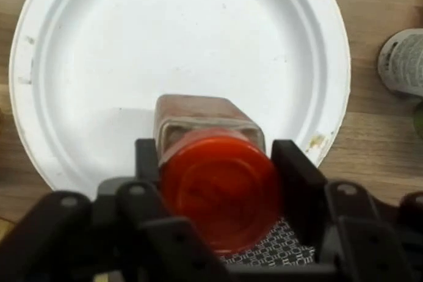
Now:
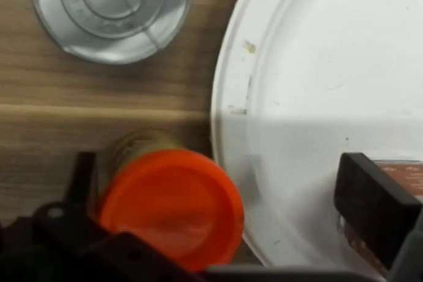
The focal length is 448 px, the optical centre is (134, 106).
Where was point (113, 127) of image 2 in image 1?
out of view
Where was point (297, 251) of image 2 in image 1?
[76, 182]
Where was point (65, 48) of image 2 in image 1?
out of view
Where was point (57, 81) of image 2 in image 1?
out of view
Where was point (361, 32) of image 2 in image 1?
[122, 34]
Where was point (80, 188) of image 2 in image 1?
on the gripper
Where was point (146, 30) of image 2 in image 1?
out of view
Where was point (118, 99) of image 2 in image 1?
out of view
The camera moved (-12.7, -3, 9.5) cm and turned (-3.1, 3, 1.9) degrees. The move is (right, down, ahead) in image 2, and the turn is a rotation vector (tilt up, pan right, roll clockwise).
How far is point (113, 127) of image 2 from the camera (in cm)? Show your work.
Same point in image 1: out of view, so can't triangulate
Depth by eye ≈ 19.9 cm
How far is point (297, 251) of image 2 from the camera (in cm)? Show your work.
Same point in image 1: (76, 182)
Lens distortion: small
With the camera's turn undone = (76, 182) rotated by (3.1, -3, -1.9) degrees = (55, 160)
Parallax in x = 55 − 297 = -242 px
Pixels from centre = 55 − 134 = -79 px
Depth = (focal length × move right − pixels from centre × move ahead) ÷ parallax = (448 × (-12.7) − (-79) × 9.5) ÷ (-242) = (-5689.6 − (-750.5)) ÷ (-242) = -4939.1 ÷ (-242) = 20.4 cm
